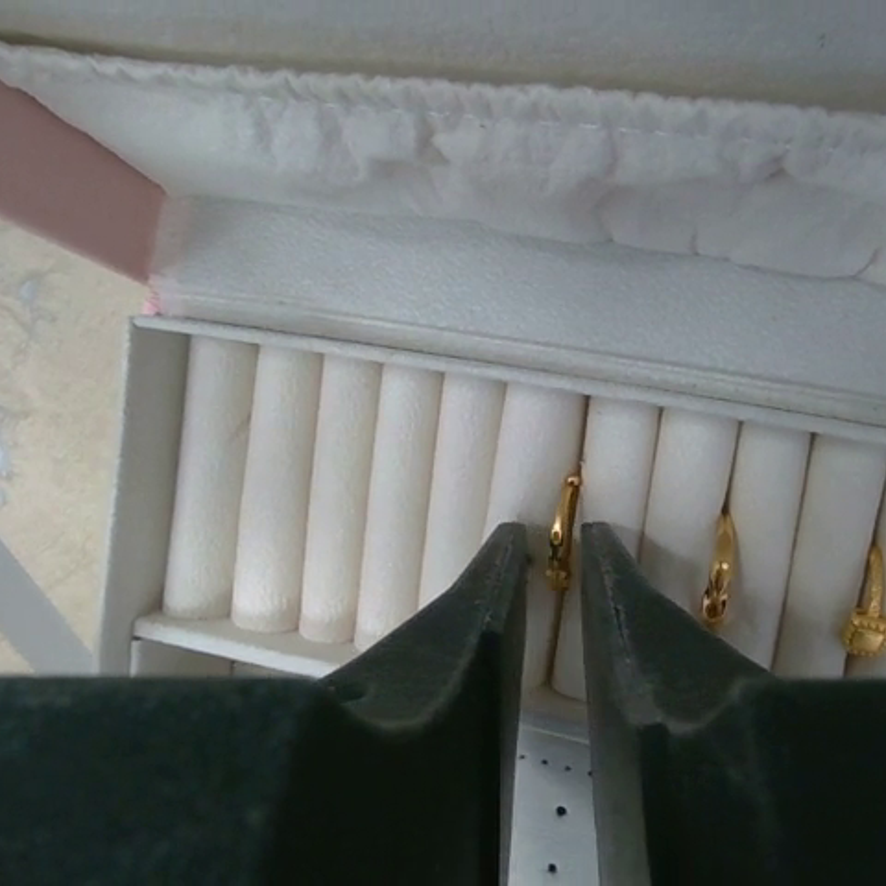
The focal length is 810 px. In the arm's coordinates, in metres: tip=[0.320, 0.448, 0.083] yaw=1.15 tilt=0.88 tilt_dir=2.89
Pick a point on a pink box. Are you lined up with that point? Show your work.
Pink box: at (6, 155)
Where the gripper would land if it went straight down: (553, 537)
Error right in the picture: about -0.072 m
Error up in the picture: about 0.060 m
Picture right, in the arm's axes = (cos(yaw), sin(yaw)) = (cos(1.15), sin(1.15)) = (0.408, 0.913)
Picture up, in the arm's axes = (-sin(yaw), cos(yaw)) = (-0.913, 0.408)
Move = error right * picture right + error up * picture up = -0.072 * (0.408, 0.913) + 0.060 * (-0.913, 0.408) = (-0.084, -0.041) m
Target = tip + move = (0.320, 0.448) + (-0.084, -0.041) = (0.236, 0.407) m
Length of the move = sqrt((-0.084)^2 + (-0.041)^2) = 0.093 m
Lined up (within 0.02 m)? 0.093 >= 0.02, so no
